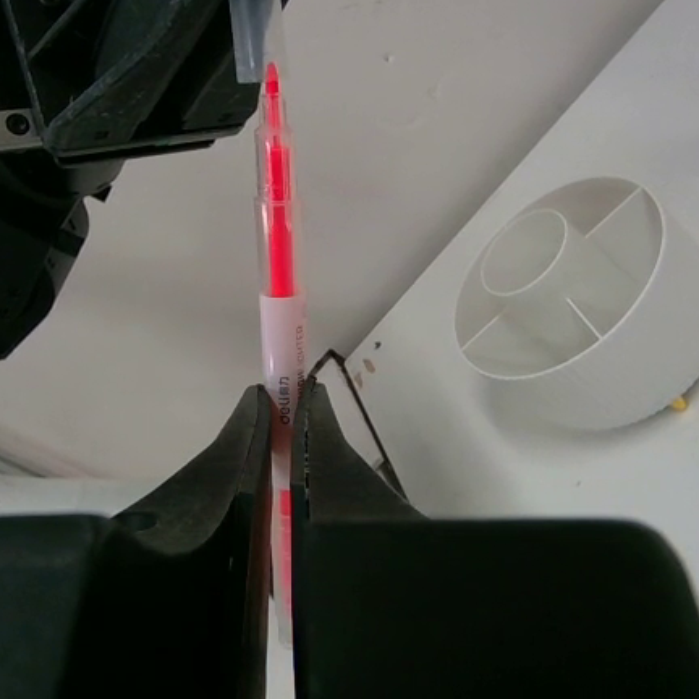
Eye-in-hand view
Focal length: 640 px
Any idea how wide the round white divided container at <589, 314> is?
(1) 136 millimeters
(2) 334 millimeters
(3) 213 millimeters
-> (1) 136 millimeters
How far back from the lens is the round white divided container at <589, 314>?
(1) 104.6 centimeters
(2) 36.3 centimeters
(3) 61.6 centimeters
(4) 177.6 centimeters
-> (2) 36.3 centimeters
